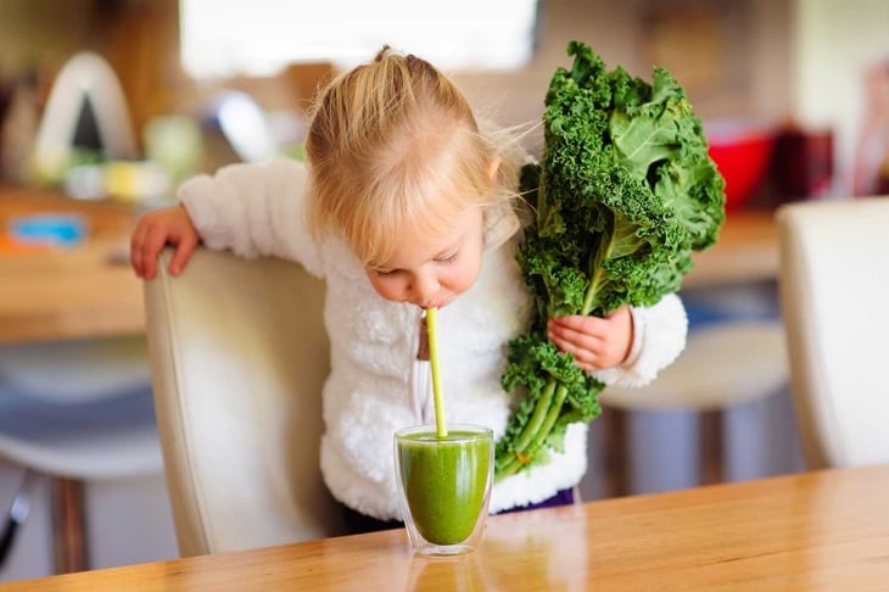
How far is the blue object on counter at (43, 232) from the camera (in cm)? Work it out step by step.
Opposite edges: (8, 229), (87, 229)
Actual span ~ 19.2 cm
Span in pixels = 87 - 8 = 79 px
Focal length ~ 1230 px
Distance from the camera = focal length * actual span / span in pixels = 1230 * 19.2 / 79 = 298.9 cm
